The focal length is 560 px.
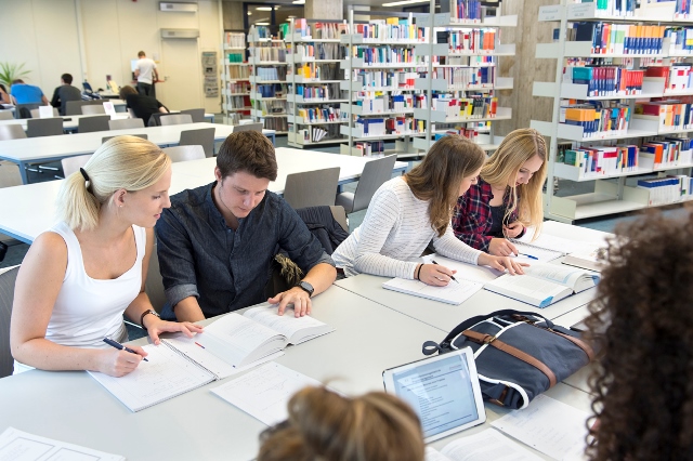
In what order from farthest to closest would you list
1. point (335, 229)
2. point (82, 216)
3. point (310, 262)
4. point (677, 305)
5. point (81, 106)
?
point (81, 106) > point (335, 229) > point (310, 262) > point (82, 216) > point (677, 305)

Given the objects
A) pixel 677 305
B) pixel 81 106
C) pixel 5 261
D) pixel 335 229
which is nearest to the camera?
pixel 677 305

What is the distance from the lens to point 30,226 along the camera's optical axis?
2.68 meters

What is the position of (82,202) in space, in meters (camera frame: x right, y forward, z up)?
(-0.76, 1.61, 0.08)

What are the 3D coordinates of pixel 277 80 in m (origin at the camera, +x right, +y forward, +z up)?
(-1.28, 10.39, 2.79)

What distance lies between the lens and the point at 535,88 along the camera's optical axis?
5336 millimetres

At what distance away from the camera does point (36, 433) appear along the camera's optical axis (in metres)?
1.21

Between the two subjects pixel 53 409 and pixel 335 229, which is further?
pixel 335 229

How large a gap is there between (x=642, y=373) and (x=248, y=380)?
3.32ft

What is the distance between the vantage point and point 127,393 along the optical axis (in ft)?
4.46

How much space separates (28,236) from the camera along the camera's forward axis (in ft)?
8.38

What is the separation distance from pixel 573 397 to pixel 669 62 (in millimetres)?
6040

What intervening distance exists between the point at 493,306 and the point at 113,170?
129cm

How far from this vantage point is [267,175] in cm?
193

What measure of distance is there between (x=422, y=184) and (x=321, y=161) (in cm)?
216

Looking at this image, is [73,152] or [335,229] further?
[73,152]

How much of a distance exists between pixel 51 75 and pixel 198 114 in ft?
18.8

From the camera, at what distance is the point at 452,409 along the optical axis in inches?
49.4

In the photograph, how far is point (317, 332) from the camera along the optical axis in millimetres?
1696

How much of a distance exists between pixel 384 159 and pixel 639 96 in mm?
3019

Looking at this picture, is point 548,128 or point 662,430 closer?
point 662,430

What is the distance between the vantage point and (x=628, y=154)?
553 centimetres

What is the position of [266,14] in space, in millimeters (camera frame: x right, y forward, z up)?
(-2128, 14953, 5776)
